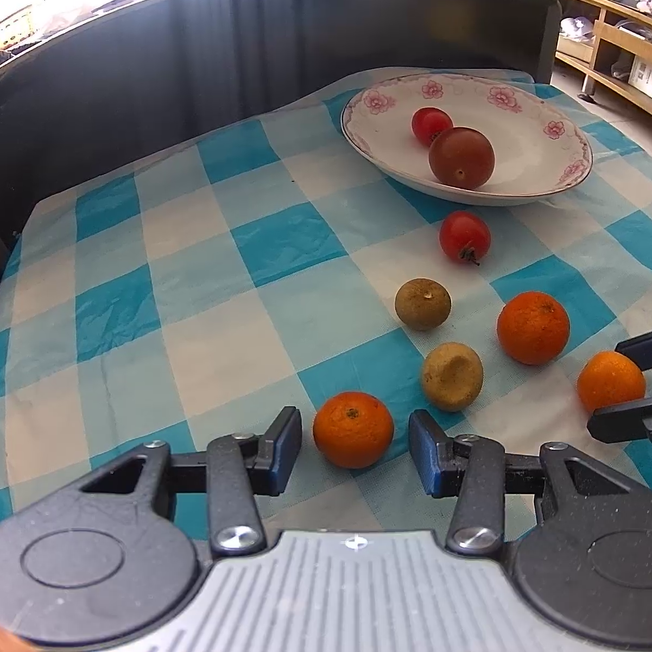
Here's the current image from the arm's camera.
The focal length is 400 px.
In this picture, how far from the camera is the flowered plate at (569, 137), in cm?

about 25.8 centimetres

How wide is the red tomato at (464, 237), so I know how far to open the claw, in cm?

about 3.0 centimetres

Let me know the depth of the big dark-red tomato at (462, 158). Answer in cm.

about 22.7 centimetres

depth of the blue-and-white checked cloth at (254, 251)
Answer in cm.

about 23.5 centimetres

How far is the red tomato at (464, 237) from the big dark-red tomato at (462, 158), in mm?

about 57 millimetres

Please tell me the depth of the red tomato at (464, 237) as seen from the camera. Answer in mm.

about 210 millimetres

